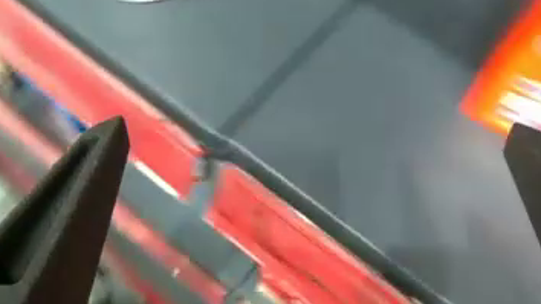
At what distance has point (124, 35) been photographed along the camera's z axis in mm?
286

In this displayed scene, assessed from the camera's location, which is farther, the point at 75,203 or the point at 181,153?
the point at 181,153

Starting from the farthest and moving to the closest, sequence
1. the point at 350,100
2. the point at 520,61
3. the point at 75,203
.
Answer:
the point at 350,100 > the point at 520,61 > the point at 75,203

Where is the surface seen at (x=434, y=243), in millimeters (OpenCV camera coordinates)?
(79, 44, 240)

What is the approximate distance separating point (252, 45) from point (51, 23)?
0.117 meters

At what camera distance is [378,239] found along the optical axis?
240 millimetres

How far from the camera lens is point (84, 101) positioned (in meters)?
0.287

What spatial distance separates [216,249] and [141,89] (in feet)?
1.378

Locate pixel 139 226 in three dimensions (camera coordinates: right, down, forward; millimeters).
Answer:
(-170, 97, 663)

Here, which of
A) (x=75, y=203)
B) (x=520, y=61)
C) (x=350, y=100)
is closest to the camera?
(x=75, y=203)

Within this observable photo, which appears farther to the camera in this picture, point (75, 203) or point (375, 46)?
point (375, 46)

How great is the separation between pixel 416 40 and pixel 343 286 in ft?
0.499

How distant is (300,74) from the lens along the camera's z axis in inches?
11.03

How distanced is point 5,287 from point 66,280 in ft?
0.044

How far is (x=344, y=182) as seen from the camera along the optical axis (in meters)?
0.252

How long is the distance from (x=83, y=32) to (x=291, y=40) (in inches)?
4.62

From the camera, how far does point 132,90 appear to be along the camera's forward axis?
0.273 m

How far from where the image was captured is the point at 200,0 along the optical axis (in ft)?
0.984

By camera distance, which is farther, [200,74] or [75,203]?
[200,74]

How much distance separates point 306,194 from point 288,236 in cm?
2.2

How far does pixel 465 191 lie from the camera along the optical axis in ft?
0.833

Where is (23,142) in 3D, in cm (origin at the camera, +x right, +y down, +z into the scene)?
(-35.4, -1.4, 73.2)

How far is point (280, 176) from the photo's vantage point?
0.825ft
